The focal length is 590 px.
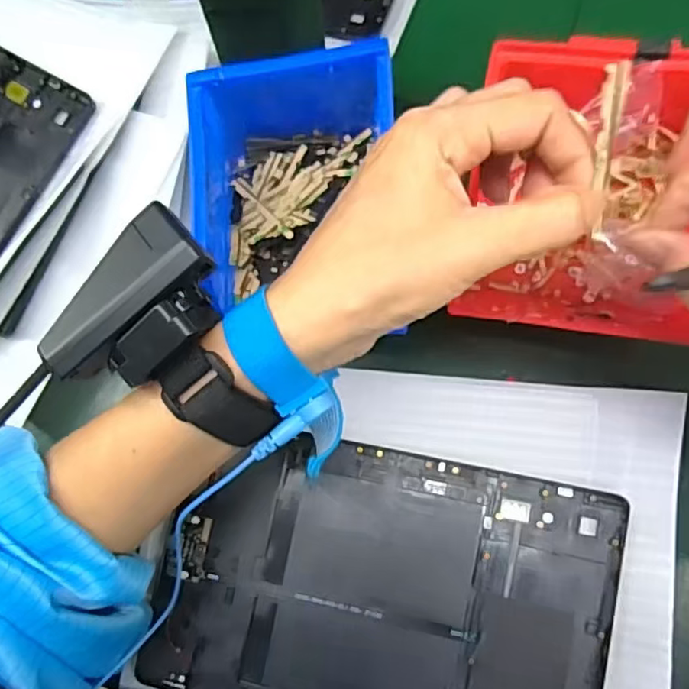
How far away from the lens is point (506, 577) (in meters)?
0.31

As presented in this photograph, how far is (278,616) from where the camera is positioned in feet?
1.02

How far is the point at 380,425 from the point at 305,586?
9.8 centimetres

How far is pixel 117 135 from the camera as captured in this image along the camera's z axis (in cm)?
36.0

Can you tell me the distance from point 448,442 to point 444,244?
157 mm

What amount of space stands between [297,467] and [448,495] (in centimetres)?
8.4

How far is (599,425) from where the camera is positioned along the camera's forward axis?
32.4 cm

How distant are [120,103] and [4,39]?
0.296ft

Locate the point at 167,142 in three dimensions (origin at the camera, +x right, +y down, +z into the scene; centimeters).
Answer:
(-10.7, -12.0, 36.3)

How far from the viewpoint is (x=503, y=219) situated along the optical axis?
0.20 meters

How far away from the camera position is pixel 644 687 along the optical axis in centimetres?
29.0

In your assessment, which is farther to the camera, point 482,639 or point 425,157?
point 482,639

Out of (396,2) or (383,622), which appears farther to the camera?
(396,2)

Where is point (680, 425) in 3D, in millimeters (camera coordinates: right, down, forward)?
(169, 43, 320)

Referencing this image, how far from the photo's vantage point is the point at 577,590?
0.31 metres

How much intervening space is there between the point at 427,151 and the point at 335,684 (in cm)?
26.1

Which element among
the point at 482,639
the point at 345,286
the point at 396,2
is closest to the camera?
the point at 345,286

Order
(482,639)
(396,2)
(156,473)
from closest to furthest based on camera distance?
(156,473) → (482,639) → (396,2)

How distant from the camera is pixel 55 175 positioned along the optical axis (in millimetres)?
345

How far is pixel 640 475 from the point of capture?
317 mm

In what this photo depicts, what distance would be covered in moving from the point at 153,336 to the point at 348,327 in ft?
0.22

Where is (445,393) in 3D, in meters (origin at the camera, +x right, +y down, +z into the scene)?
(0.054, 0.028, 0.330)

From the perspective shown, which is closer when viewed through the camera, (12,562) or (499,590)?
(12,562)
